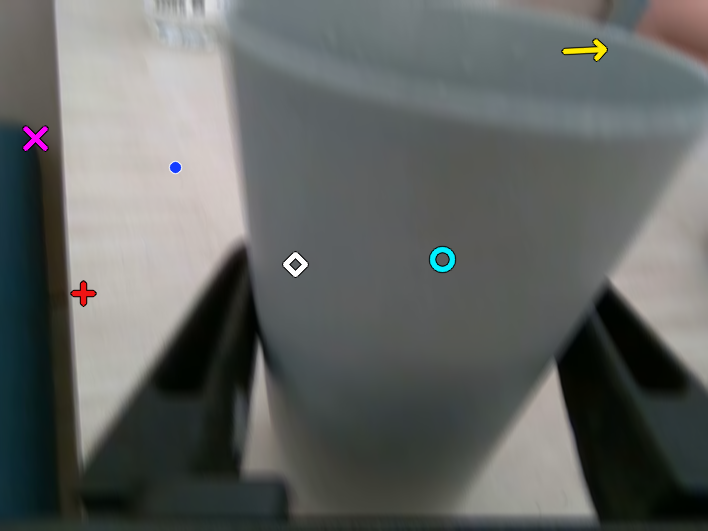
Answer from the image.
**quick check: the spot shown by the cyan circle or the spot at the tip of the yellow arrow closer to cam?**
The spot shown by the cyan circle is closest.

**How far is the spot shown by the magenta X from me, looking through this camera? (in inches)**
The depth is 35.3 inches.

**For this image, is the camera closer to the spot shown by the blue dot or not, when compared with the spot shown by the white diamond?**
No.

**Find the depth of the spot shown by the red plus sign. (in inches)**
Approximately 6.7 inches.

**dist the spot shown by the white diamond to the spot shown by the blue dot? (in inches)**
roughly 7.6 inches

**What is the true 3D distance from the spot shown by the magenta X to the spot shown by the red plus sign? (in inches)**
I get 36.1 inches.

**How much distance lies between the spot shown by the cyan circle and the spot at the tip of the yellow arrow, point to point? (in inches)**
It comes to 2.4 inches.

